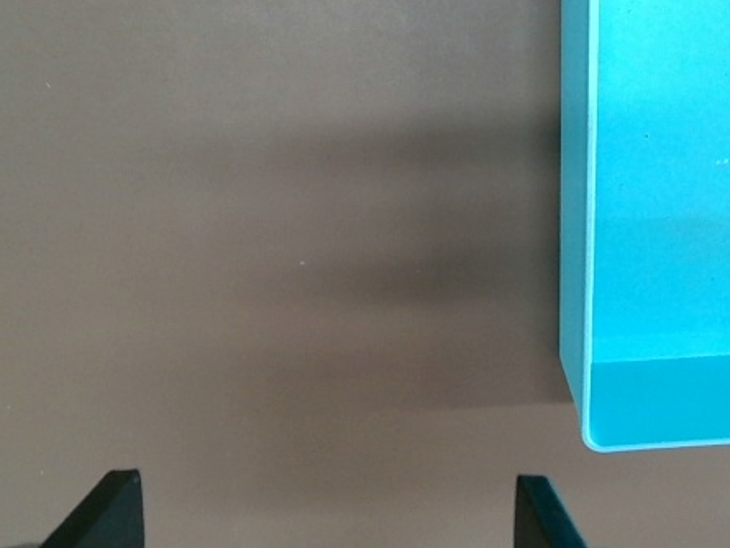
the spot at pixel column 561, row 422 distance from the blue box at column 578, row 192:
21.2 cm
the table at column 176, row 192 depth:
45.7 cm
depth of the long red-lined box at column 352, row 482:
no long red-lined box in view
